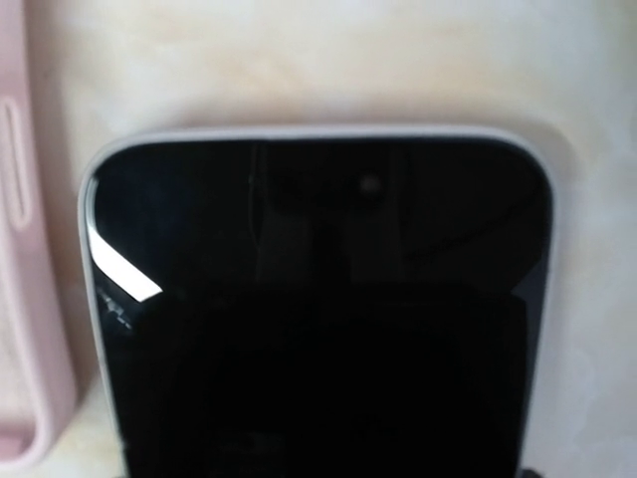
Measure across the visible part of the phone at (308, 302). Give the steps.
True size ~ 7.4 cm
Edges: (90, 302), (544, 302)
Size in pixels = 544 - 90 = 454 px
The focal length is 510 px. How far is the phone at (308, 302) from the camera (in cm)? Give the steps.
Distance from the camera = focal length * true size / size in pixels = 510 * 7.4 / 454 = 8.3 cm
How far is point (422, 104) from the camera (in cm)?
7.7
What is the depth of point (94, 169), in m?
0.073
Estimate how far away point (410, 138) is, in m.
0.071
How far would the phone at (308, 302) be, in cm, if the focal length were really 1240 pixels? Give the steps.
Distance from the camera = focal length * true size / size in pixels = 1240 * 7.4 / 454 = 20.2 cm
